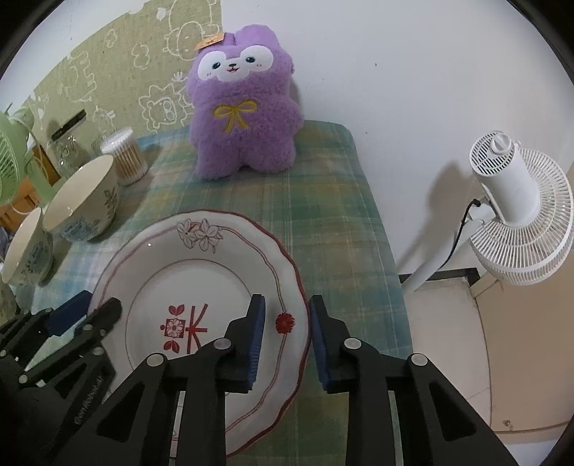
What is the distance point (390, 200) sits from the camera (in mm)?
481

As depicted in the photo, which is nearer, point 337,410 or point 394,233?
point 337,410

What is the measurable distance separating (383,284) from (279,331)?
0.10m

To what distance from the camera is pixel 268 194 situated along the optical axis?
0.22 metres

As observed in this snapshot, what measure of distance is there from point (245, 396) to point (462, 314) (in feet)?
3.76

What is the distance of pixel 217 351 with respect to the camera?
73 millimetres

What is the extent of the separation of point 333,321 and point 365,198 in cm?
15.8

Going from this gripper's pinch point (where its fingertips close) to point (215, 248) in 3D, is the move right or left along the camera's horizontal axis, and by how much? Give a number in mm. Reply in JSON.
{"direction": "left", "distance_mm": 51}

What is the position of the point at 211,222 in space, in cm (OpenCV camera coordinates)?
(-5.3, -1.7, 15.3)

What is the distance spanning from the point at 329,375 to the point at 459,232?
404mm

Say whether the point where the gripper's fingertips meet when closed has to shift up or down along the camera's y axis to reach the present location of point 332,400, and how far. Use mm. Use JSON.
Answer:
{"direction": "down", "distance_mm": 64}

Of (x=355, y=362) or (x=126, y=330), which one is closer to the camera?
(x=355, y=362)

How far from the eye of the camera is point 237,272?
0.480ft

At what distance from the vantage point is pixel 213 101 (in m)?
0.19

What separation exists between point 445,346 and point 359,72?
3.413ft

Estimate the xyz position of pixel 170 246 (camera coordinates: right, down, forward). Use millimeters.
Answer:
(-88, 0, 153)

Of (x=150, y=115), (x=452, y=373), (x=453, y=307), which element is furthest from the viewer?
(x=453, y=307)

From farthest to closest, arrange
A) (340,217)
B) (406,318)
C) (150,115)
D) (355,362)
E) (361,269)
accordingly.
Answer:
1. (150,115)
2. (340,217)
3. (361,269)
4. (406,318)
5. (355,362)

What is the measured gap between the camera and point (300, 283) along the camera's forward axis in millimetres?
121

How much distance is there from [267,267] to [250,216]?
86mm

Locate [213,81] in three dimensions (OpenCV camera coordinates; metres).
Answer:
(-0.077, -0.177, 0.180)

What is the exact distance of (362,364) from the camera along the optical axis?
6.6cm

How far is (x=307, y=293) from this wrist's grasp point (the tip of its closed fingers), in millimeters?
34

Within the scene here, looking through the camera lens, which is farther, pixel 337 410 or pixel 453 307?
pixel 453 307

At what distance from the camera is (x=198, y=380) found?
0.06 metres

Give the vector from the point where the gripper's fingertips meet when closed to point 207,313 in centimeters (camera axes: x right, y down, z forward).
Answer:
(-5.4, 0.9, 0.9)

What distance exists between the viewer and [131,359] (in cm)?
11.5
